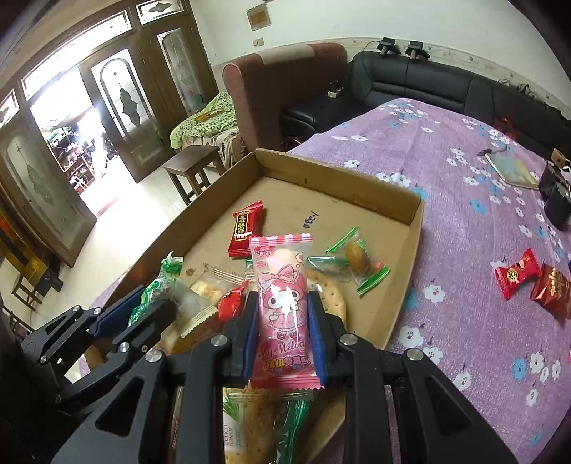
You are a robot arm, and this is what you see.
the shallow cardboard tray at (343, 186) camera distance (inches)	8.5
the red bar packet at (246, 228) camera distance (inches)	7.8
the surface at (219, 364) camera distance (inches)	2.6
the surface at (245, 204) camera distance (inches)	9.8
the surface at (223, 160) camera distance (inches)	61.7
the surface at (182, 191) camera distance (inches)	53.9
